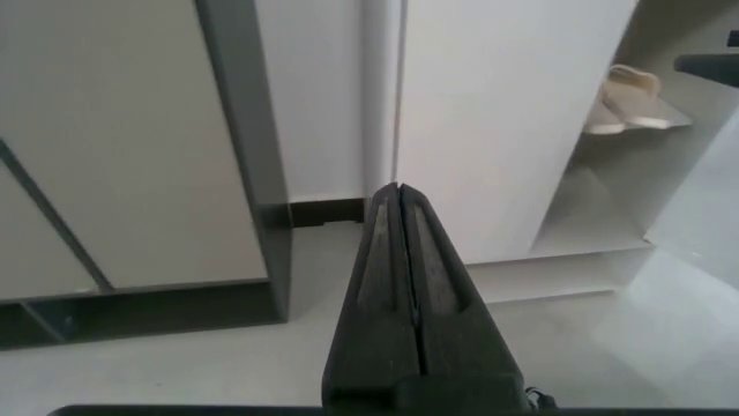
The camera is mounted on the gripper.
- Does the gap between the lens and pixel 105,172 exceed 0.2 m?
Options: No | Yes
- Yes
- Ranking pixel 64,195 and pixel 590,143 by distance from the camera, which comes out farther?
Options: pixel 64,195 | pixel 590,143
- pixel 590,143
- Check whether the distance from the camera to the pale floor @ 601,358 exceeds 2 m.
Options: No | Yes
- No
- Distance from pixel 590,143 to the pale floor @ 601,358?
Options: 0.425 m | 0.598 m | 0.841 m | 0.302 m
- 0.425 m
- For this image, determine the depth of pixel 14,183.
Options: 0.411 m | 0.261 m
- 0.411 m
